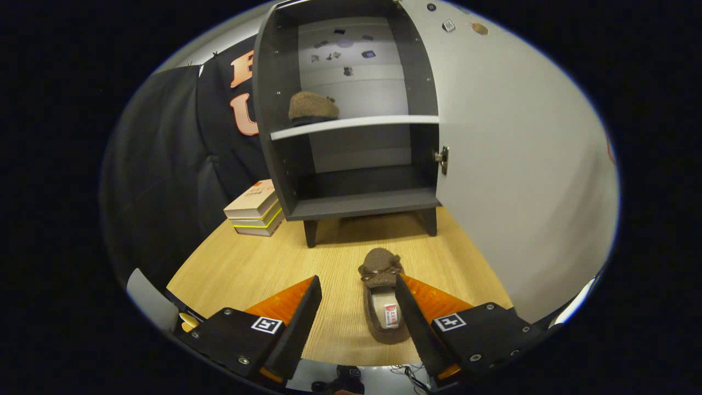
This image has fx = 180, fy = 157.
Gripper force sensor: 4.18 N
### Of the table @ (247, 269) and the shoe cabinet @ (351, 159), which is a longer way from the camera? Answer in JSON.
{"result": "shoe cabinet"}

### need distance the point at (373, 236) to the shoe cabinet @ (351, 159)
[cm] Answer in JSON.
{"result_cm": 32}

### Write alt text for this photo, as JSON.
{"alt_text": "Fisheye view of a gripper near a brown shoe, in front of an open dark cabinet with another brown shoe on its shelf"}

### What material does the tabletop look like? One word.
Wood

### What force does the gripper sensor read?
The gripper force sensor reads 4.18 N.

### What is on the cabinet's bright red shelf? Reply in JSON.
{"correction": "The shelf has a white edge; it is not bright red", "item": "a brown shoe"}

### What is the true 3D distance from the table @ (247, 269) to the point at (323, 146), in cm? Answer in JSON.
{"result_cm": 51}

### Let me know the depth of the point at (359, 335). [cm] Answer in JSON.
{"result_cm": 23}

